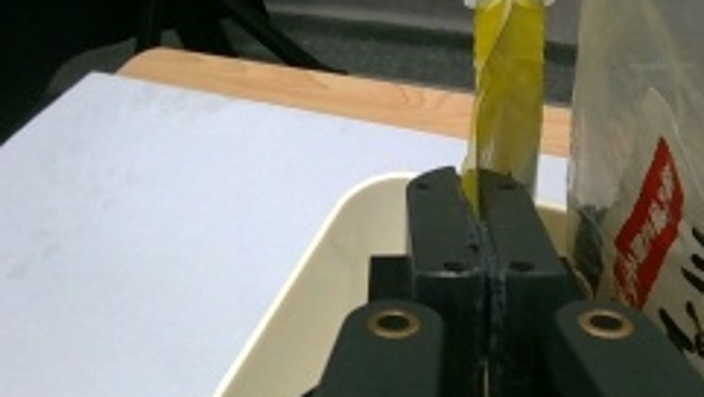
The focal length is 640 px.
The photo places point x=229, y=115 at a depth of forty-seven centimetres.
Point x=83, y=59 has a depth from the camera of one hundred sixty centimetres.
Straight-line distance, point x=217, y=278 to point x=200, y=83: twenty-two centimetres.
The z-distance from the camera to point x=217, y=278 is thirty-seven centimetres.
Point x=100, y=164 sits forty-seven centimetres from the camera.
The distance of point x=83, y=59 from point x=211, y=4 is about thirty-eight centimetres.
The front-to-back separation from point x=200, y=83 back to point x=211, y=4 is ninety-four centimetres.
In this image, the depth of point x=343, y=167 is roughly forty centimetres.
